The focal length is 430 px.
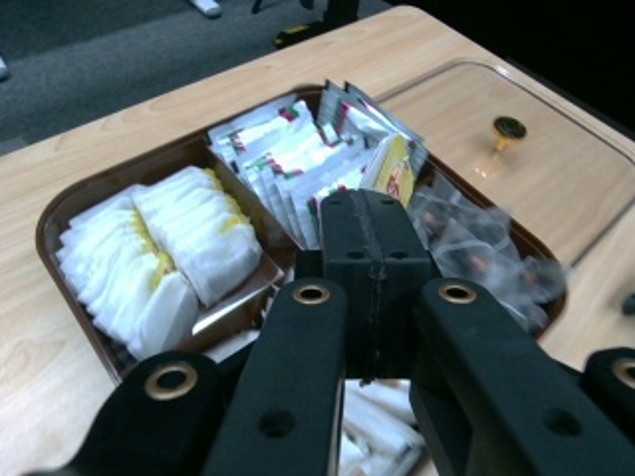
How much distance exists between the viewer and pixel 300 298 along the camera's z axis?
0.078m

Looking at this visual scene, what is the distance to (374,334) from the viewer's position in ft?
0.295

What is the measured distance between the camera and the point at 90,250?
0.271m

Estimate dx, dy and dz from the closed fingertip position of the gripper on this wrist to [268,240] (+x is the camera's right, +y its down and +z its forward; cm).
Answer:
(-4.7, -0.4, 19.3)

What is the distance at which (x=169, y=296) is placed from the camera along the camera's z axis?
262 millimetres

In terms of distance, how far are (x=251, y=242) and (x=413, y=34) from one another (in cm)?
39.5

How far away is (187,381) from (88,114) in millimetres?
1477

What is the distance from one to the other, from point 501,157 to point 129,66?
1.427m

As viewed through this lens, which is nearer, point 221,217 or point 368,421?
point 368,421

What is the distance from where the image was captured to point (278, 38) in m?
1.651

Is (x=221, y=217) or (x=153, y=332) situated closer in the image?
(x=153, y=332)

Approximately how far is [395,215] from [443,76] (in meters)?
0.437

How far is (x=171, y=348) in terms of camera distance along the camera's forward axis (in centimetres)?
23.0

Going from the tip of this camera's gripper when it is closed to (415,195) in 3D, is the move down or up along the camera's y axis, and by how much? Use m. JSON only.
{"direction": "up", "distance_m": 0.037}

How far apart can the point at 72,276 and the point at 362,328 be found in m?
0.231

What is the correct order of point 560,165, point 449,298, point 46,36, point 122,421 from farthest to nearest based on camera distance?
point 46,36 → point 560,165 → point 449,298 → point 122,421

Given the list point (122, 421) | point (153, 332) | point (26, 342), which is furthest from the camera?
point (26, 342)

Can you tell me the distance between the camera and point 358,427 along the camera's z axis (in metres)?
0.217

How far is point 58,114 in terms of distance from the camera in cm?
129.7

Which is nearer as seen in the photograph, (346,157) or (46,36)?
(346,157)

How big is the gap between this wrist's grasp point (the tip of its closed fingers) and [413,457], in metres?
0.146

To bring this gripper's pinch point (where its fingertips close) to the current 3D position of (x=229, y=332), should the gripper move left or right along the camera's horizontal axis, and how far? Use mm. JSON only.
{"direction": "left", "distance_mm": 65}

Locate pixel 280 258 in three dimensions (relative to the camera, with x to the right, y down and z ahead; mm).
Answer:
(-25, 15, 301)

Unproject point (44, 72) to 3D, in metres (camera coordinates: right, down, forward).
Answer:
(-0.888, -0.540, 1.404)

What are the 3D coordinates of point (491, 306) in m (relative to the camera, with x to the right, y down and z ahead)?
(0.031, 0.012, 0.076)

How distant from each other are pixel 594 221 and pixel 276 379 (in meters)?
0.417

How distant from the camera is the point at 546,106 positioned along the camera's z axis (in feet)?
1.582
